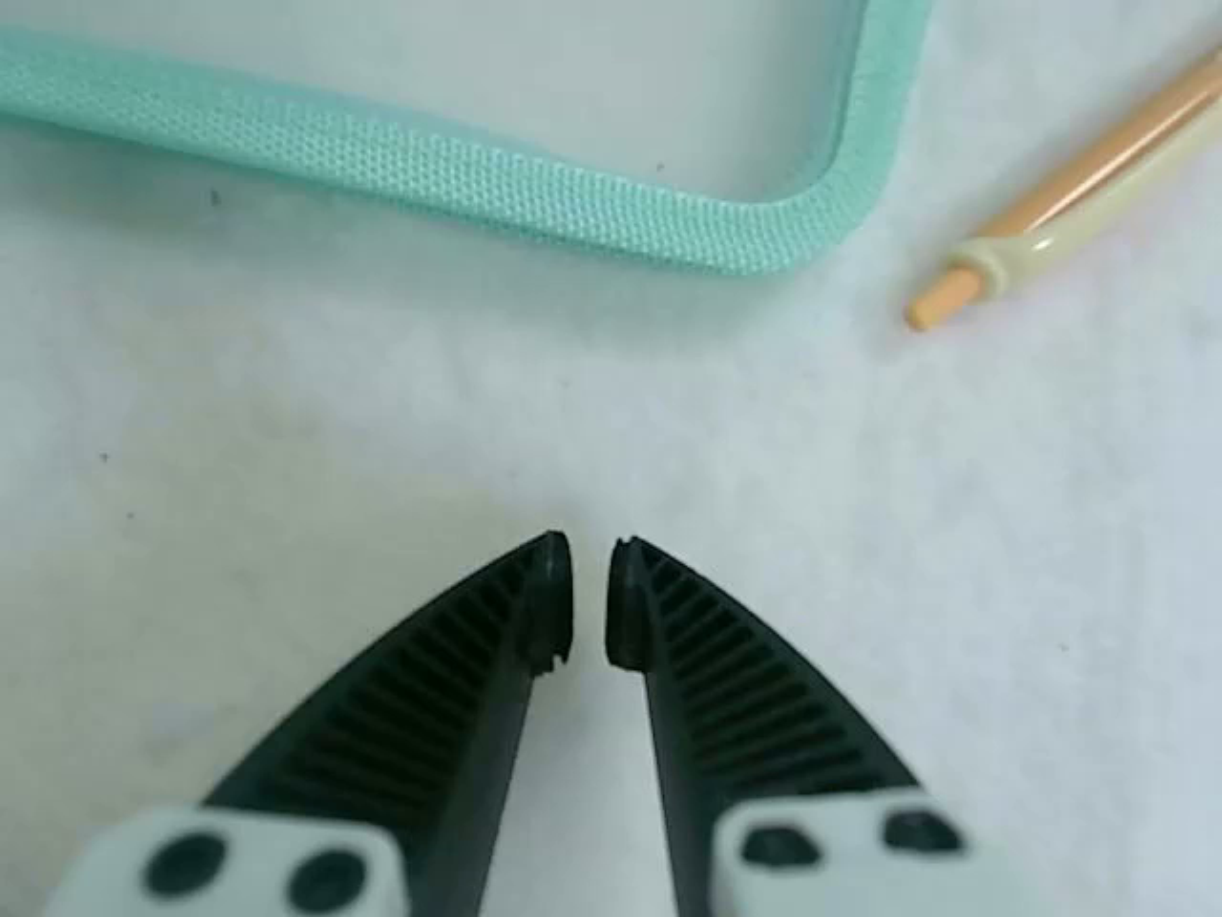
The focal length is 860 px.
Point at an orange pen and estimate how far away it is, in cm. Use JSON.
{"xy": [1070, 182], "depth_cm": 16.8}
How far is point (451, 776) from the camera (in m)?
0.089
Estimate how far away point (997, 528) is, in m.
0.170
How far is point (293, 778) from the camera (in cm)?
8.6
